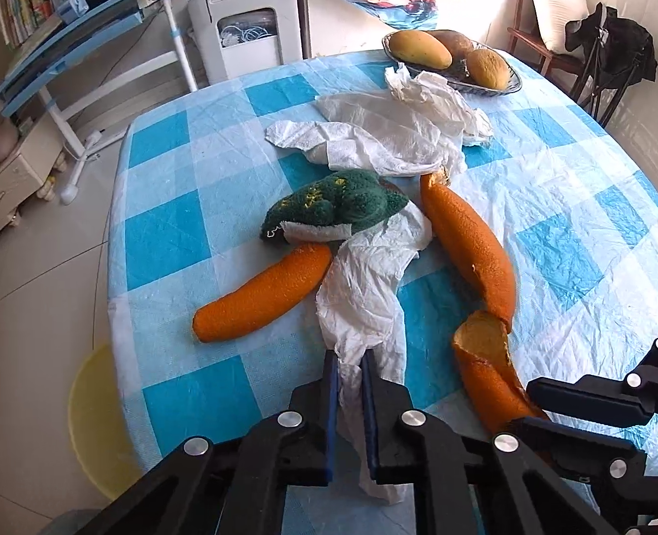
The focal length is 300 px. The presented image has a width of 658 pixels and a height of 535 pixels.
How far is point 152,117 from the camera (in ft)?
0.745

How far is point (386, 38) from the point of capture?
0.251 metres

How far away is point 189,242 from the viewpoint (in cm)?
15.9

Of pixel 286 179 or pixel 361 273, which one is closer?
pixel 361 273

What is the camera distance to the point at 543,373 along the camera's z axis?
116mm

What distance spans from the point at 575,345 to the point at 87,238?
1.089 m

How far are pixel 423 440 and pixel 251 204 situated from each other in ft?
0.490

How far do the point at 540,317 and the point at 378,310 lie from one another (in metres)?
0.091

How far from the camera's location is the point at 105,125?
1.030m

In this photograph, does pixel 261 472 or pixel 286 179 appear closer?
pixel 261 472

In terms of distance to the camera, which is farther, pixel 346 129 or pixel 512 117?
pixel 512 117

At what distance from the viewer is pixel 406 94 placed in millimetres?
164

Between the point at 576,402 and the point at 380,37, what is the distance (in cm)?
124.0

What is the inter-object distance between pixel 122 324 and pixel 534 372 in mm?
215

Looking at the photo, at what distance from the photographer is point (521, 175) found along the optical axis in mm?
179

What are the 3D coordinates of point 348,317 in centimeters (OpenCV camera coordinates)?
(0.8, 2.1, 12.4)

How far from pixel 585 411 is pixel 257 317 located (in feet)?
0.475

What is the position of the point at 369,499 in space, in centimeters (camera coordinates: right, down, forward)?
(1.5, 9.4, 9.6)

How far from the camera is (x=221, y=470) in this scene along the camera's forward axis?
62mm

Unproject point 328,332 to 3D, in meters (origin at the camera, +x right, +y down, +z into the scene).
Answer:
(0.000, 0.026, 0.123)

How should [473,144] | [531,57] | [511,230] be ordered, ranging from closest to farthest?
[511,230] → [473,144] → [531,57]

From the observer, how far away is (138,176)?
0.620ft

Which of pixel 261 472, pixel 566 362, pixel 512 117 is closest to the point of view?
pixel 261 472
